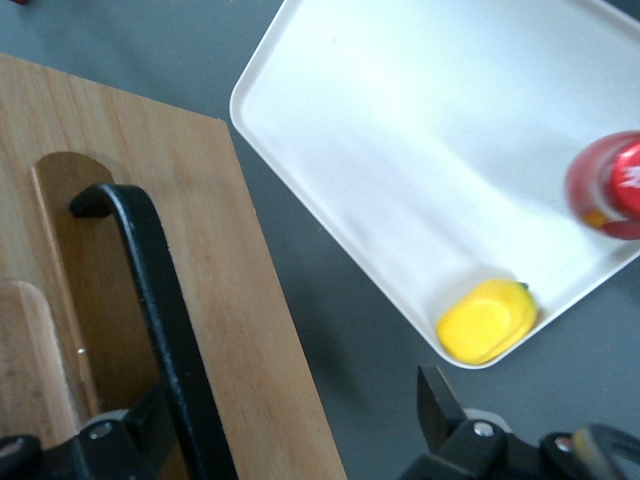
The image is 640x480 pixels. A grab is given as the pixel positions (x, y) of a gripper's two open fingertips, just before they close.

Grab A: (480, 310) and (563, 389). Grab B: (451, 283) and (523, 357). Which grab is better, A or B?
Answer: B

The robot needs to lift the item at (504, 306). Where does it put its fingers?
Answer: [[456, 283], [522, 356]]

